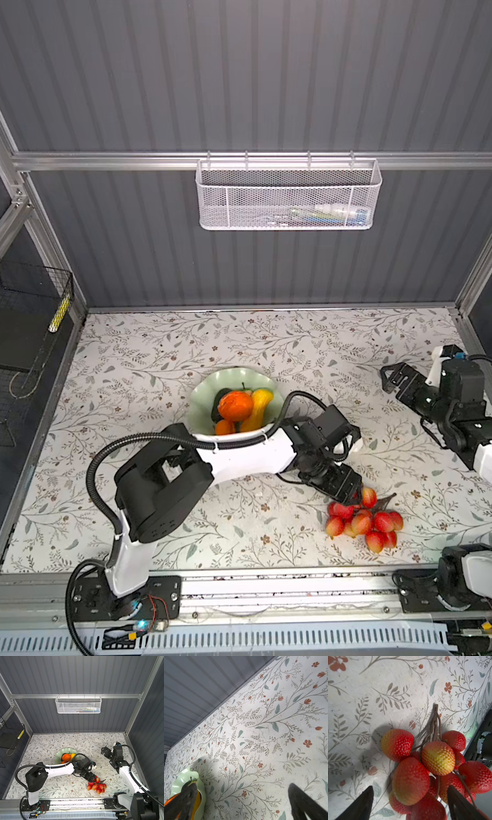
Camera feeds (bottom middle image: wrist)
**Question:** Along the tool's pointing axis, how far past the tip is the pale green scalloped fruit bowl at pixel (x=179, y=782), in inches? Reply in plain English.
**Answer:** The gripper's remaining advance to be level with the pale green scalloped fruit bowl at pixel (x=179, y=782) is 8.4 inches.

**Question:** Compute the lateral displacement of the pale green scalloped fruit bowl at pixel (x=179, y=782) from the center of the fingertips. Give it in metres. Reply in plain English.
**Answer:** Seen from the wrist camera, the pale green scalloped fruit bowl at pixel (x=179, y=782) is offset from the fingertips by 0.275 metres left.

